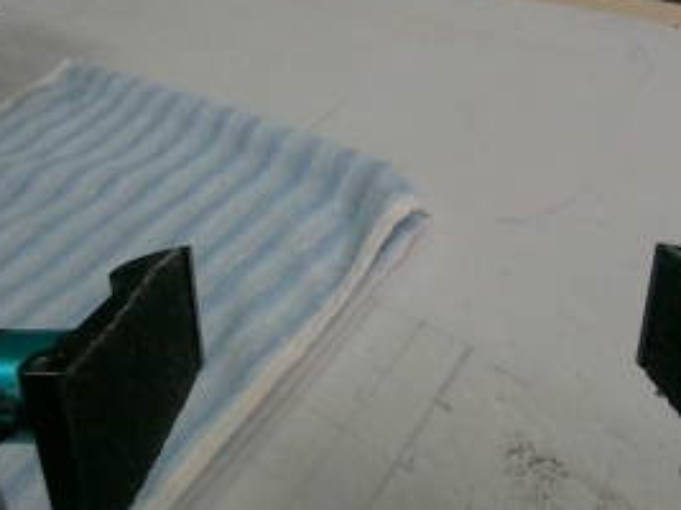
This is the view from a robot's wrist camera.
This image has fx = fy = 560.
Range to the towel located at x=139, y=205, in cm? 26.4
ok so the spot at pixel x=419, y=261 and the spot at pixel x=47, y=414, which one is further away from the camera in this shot spot at pixel x=419, y=261
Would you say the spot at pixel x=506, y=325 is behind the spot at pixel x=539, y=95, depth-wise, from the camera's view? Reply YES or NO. NO
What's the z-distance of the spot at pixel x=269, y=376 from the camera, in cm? 19.2
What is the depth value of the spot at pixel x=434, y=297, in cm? 20.8
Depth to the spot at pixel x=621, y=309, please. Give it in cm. 19.4
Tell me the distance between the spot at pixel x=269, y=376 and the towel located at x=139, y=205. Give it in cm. 12.0
